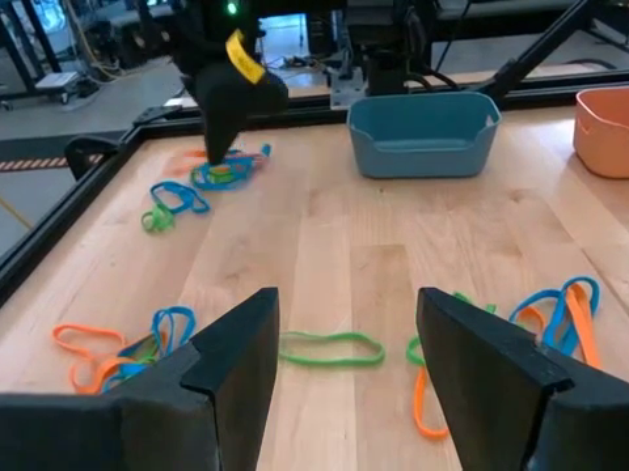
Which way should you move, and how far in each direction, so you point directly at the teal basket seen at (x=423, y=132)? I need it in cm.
Right: 12.1 centimetres / up: 0.3 centimetres.

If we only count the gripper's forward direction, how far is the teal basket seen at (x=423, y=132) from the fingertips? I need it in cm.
Approx. 42.2 centimetres.

